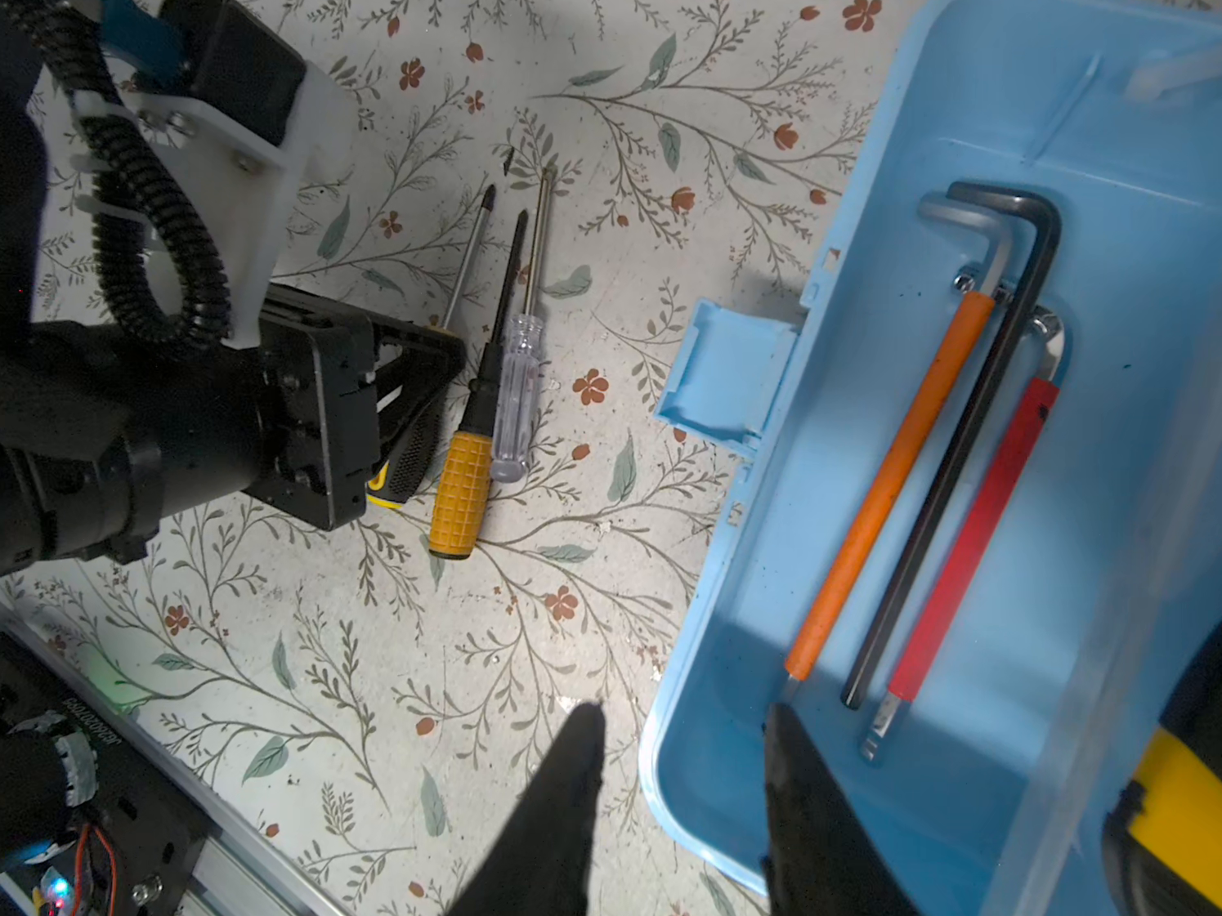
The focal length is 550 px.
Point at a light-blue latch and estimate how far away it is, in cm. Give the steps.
Pixel: (736, 350)
Opposite edges: (703, 438), (748, 315)
Size in pixels = √((748 - 703)² + (438 - 315)²) = 131 px
True size ≈ 4.7 cm
Depth = focal length × true size / size in pixels = 550 × 4.7 / 131 = 19.7 cm
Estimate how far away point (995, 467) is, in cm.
21.2
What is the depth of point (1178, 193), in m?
0.209
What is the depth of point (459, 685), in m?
0.267
